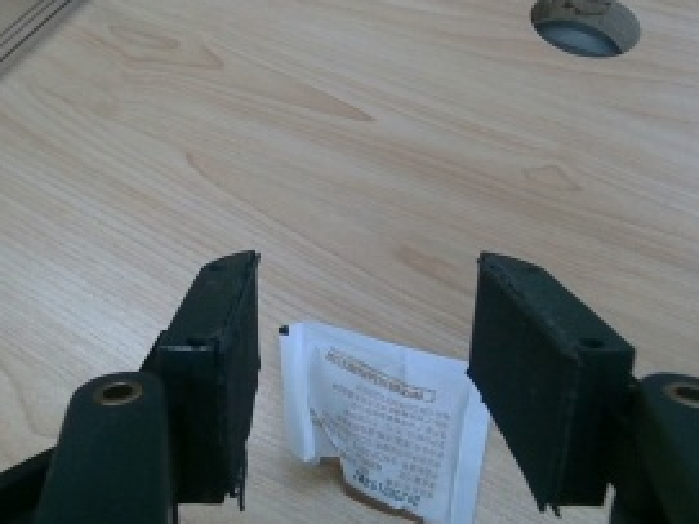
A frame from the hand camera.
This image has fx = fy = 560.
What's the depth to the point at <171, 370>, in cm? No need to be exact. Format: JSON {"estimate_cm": 7}
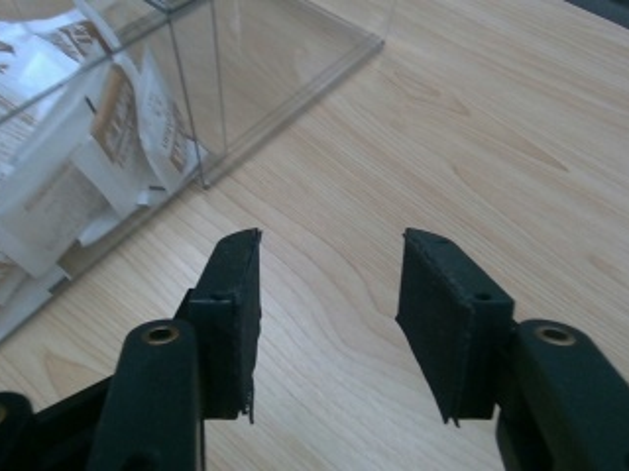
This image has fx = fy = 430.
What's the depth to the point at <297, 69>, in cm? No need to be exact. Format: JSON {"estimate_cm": 30}
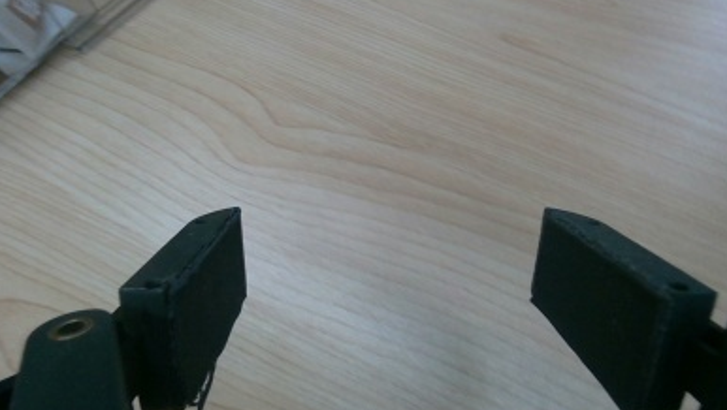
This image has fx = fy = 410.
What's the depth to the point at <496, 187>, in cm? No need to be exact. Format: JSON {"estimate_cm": 17}
